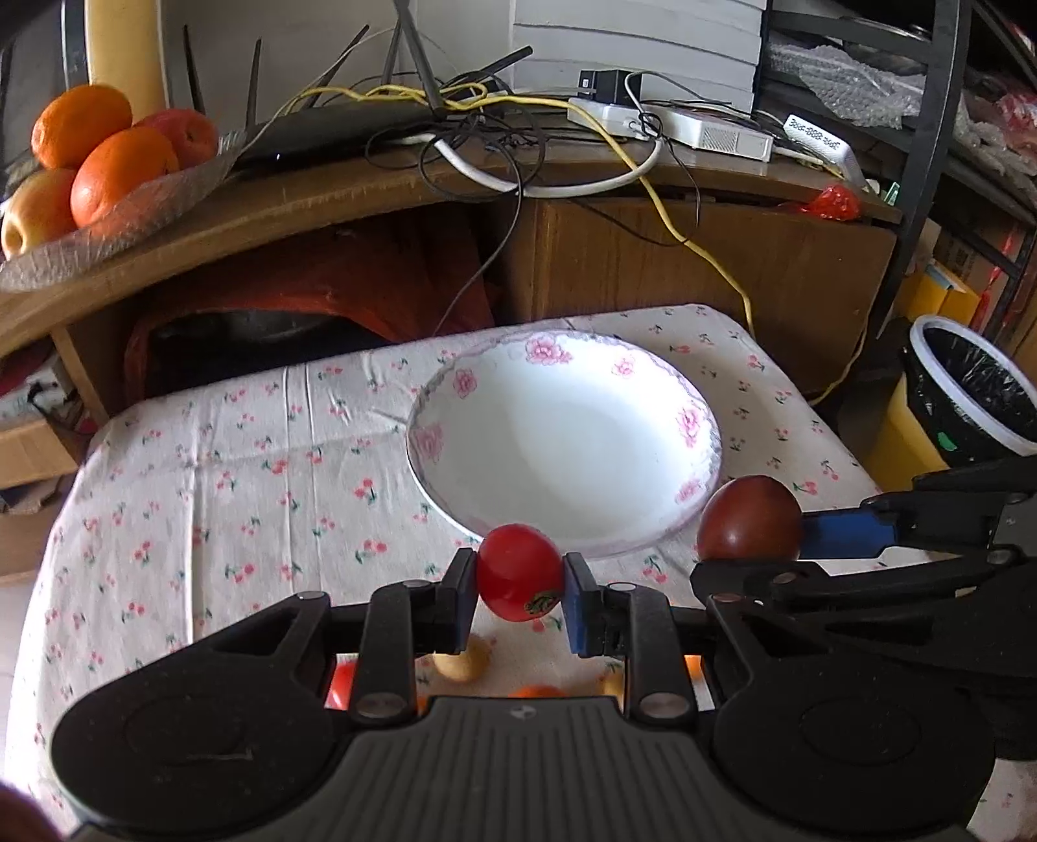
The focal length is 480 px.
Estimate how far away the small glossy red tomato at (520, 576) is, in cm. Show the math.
Actual size ≈ 3.1 cm
Endpoints: (520, 524), (520, 622)
Apparent size = 622 − 524 = 98 px
Distance = focal length × actual size ÷ apparent size = 480 × 3.1 ÷ 98 = 15.2 cm
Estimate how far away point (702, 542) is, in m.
0.16
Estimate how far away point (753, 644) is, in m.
0.07
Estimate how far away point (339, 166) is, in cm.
31.4
